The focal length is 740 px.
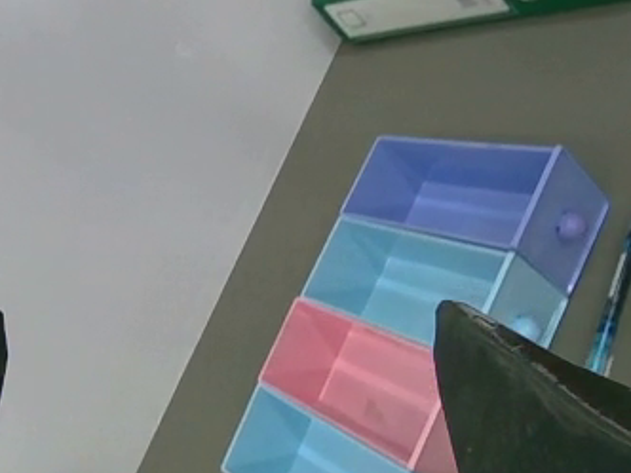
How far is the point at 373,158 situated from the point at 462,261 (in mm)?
117

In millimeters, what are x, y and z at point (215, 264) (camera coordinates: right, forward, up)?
(-105, 774, -30)

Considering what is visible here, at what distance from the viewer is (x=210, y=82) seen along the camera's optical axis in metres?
0.733

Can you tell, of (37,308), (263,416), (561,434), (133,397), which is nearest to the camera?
(561,434)

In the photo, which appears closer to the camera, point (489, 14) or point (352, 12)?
point (489, 14)

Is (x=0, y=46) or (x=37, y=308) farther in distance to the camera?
(x=37, y=308)

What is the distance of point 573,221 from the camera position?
50.0cm

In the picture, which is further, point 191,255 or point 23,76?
point 191,255

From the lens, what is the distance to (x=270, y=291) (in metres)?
0.731

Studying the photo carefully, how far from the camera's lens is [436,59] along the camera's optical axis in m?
0.715

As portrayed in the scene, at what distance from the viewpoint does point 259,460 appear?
0.589 meters

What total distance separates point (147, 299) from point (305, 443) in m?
0.223

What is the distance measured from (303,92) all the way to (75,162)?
10.70 inches

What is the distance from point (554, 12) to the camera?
63.4 centimetres

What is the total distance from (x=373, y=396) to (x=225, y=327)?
8.40 inches

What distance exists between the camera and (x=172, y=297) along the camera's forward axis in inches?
29.42

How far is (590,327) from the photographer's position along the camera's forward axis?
0.506 metres

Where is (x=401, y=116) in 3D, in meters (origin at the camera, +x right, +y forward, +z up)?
(0.079, 0.711, 0.112)

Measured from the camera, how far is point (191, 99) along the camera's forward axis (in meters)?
0.722

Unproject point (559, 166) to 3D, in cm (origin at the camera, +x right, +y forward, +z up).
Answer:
(15.1, 48.9, 4.4)

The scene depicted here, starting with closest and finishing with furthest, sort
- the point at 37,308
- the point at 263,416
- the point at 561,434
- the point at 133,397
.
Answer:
the point at 561,434
the point at 263,416
the point at 37,308
the point at 133,397

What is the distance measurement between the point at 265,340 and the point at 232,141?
0.683 feet

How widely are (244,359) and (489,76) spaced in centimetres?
33.9
